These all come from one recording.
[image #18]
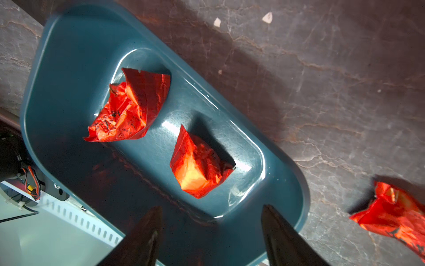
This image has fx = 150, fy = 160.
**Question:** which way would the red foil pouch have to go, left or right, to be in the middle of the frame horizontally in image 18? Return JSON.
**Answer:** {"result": "right"}

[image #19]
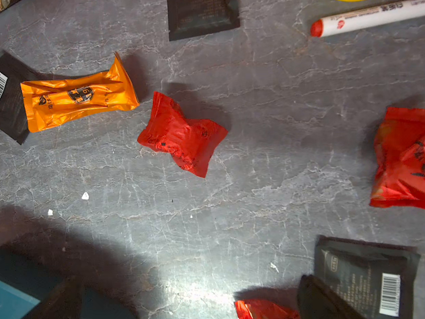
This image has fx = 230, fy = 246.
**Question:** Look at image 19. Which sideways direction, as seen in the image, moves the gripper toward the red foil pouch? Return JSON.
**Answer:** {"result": "right"}

